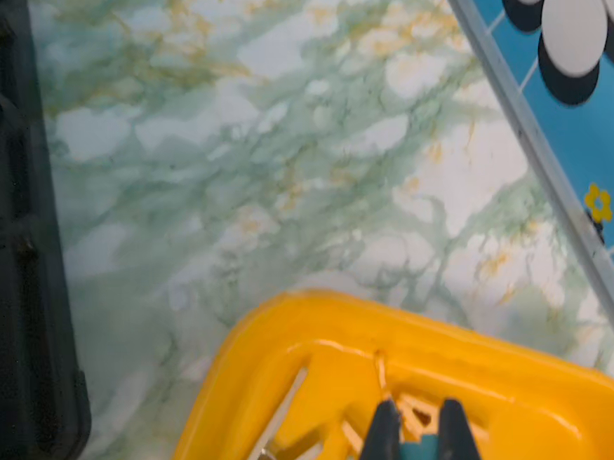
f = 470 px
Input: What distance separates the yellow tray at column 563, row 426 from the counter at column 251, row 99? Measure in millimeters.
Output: around 312 mm
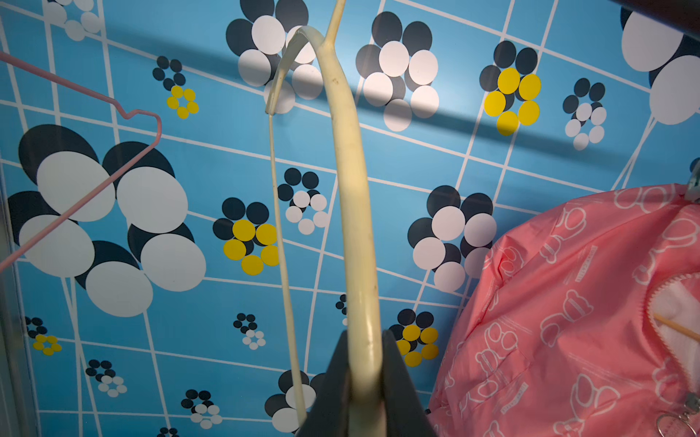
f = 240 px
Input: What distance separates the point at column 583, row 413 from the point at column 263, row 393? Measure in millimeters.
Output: around 498 mm
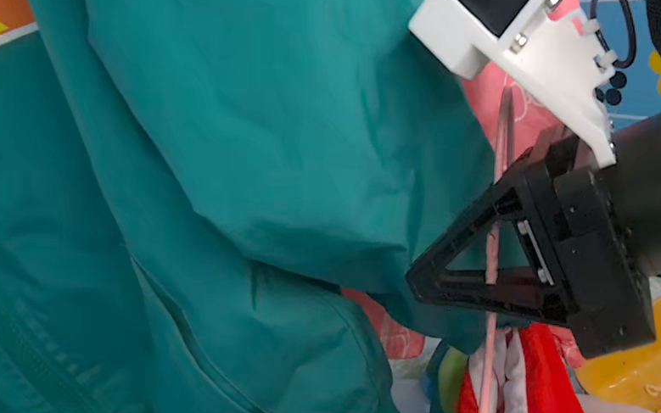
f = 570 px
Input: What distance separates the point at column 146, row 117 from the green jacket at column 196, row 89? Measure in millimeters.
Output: around 22 mm
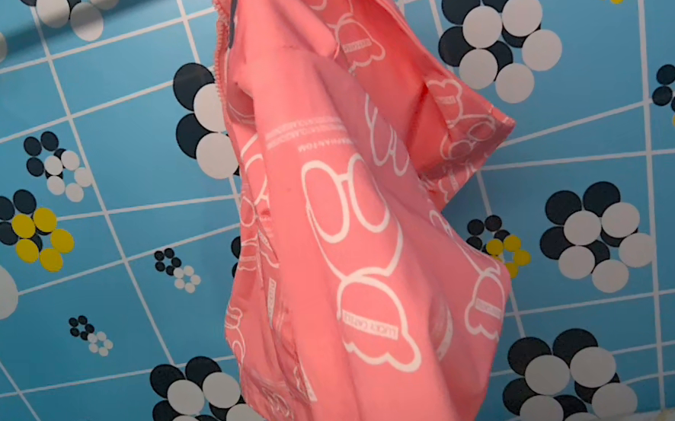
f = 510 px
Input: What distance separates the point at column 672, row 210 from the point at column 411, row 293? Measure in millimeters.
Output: around 581 mm
